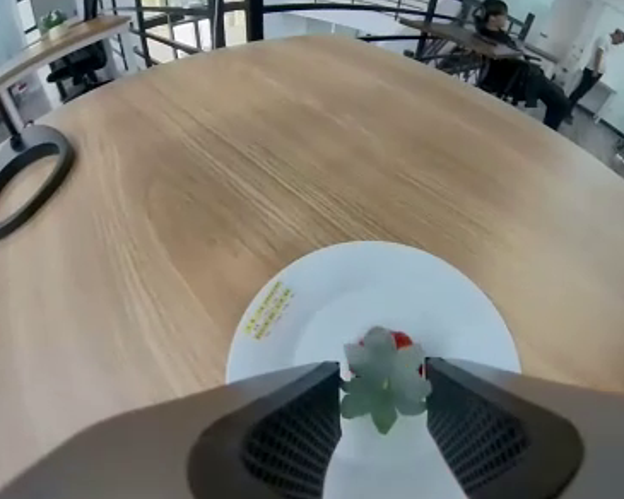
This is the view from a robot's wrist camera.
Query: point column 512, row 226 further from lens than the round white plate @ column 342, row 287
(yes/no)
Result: yes
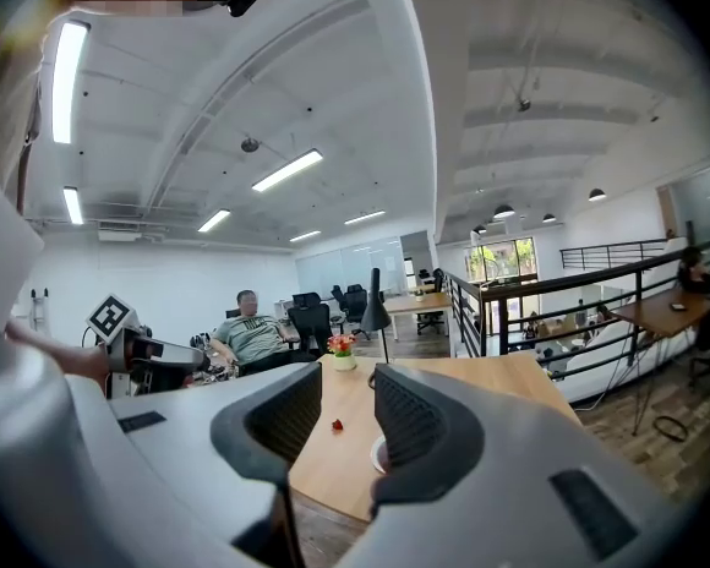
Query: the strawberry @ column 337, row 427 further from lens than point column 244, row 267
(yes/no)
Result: no
